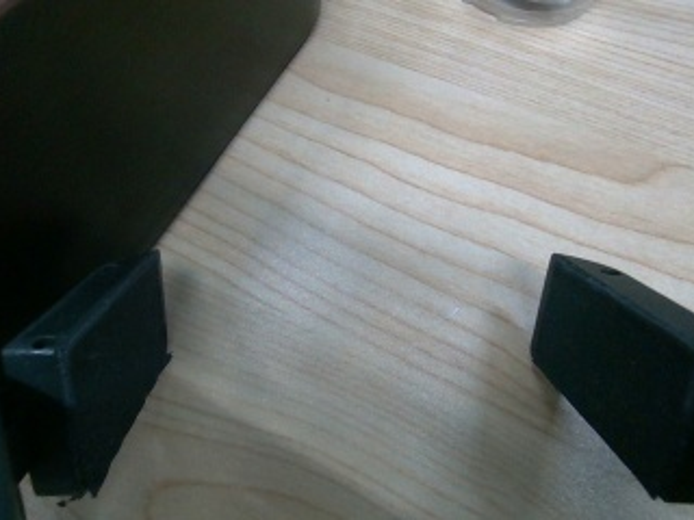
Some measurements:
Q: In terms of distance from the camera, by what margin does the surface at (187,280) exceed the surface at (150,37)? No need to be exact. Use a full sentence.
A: The camera's distance to the surface at (187,280) is greater than its distance to the surface at (150,37) by 3 cm.
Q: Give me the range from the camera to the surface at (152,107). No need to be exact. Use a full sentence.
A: Relative to the camera, the surface at (152,107) sits at a depth of 9 cm.
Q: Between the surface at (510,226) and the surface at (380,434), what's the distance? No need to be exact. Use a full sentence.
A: The distance of the surface at (510,226) from the surface at (380,434) is about 6 cm.
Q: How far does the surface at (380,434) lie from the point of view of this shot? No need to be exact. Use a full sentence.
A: Seen from the camera, the surface at (380,434) lies at a depth of 9 cm.
